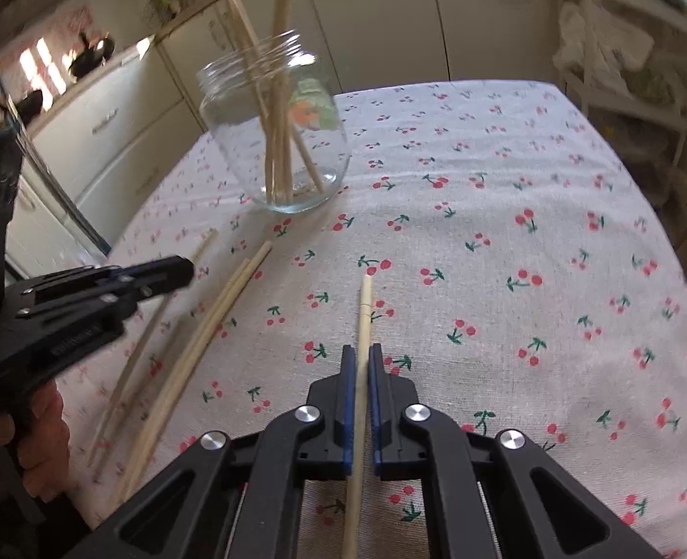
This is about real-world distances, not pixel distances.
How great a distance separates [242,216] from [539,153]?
23.8 centimetres

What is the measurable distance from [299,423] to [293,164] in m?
0.163

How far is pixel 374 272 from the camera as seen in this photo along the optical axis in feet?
0.527

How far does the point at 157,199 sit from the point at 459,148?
0.344 m

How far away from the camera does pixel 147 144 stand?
98.0 centimetres

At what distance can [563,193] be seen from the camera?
0.491 feet

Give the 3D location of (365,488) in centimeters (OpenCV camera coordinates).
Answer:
(0.7, 8.1, 9.7)

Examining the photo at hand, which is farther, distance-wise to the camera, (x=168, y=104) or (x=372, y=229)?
(x=168, y=104)

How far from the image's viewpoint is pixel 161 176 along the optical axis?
43.00 inches

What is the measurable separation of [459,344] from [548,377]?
43mm

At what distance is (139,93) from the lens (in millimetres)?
861

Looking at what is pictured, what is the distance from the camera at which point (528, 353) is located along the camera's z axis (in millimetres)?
108

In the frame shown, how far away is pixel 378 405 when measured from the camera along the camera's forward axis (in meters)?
0.086

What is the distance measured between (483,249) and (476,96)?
21.2 cm

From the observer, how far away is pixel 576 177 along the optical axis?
15.3 centimetres

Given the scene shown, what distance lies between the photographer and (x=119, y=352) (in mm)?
184

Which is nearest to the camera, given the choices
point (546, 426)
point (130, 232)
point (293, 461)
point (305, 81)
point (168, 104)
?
point (293, 461)

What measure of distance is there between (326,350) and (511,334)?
8.6cm

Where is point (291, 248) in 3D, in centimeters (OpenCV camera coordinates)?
(-3.3, -2.0, 19.1)

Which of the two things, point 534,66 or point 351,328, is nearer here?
point 351,328

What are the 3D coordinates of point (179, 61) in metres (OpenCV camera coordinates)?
(-0.735, -0.944, 0.915)

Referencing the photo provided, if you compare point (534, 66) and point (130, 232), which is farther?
point (534, 66)

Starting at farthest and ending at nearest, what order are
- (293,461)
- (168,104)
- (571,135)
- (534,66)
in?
(168,104)
(534,66)
(571,135)
(293,461)
